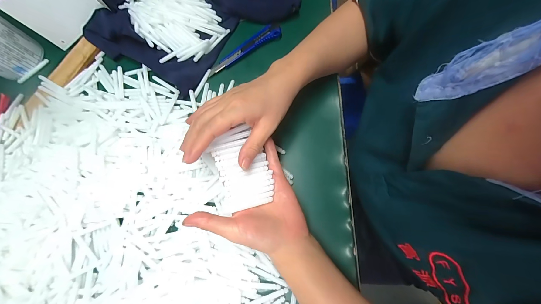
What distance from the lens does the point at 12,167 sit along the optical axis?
31.2 centimetres

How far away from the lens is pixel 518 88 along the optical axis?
0.15 m

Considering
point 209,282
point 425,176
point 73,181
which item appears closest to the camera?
point 425,176

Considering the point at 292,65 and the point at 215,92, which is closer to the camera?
the point at 292,65

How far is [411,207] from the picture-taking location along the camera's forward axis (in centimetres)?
22.5

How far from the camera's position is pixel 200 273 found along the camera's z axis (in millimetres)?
280

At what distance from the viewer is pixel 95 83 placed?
0.36 meters

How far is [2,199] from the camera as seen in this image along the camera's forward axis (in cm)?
29.6

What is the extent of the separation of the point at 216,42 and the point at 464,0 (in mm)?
315

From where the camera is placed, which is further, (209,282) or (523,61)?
(209,282)

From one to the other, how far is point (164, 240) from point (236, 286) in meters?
0.11

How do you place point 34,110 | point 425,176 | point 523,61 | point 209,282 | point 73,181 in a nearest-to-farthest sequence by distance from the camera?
point 523,61
point 425,176
point 209,282
point 73,181
point 34,110

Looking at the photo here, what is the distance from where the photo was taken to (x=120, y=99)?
1.154 ft

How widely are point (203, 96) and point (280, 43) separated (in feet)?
0.51

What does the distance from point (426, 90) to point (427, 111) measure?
0.055 ft

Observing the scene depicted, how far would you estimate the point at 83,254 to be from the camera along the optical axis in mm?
292

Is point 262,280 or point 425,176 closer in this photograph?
point 425,176

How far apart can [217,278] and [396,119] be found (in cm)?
27.4

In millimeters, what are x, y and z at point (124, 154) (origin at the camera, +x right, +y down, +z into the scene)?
(-203, 4, 320)

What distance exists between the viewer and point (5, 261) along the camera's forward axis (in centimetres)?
27.2

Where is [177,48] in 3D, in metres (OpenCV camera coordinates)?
(-0.149, -0.165, 0.368)

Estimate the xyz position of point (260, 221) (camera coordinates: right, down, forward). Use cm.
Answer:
(-1.0, 7.2, 24.0)

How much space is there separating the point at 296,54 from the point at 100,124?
0.29 meters
